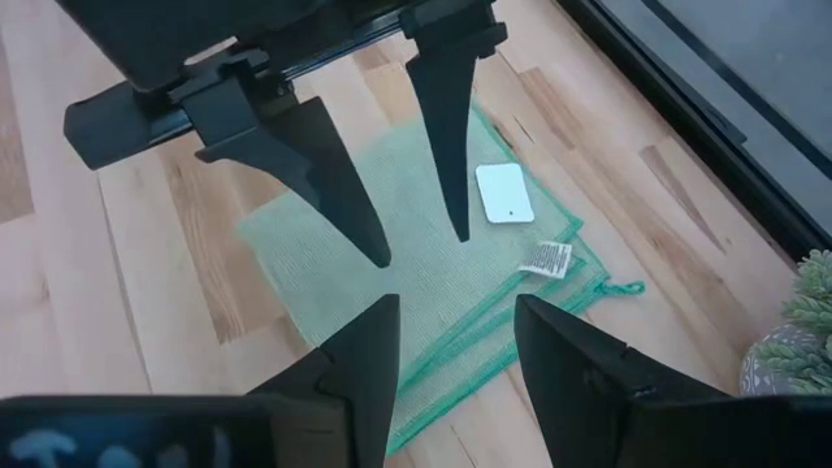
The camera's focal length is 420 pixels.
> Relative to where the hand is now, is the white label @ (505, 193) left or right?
It's right for the white label @ (505, 193).
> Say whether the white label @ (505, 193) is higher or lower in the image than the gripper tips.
In the image, the white label @ (505, 193) appears higher than the gripper tips.
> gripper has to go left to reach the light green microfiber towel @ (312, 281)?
yes
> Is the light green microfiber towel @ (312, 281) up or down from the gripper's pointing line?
The gripper should go down.
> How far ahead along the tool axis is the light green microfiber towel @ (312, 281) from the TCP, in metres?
The light green microfiber towel @ (312, 281): 0.164 m.
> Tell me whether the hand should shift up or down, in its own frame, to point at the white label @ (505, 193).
It's down.
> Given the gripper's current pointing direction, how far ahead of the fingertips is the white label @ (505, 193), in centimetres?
That'd be 22.5 cm.
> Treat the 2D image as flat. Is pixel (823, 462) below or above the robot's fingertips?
Pixel (823, 462) appears below the robot's fingertips in the 2D image.
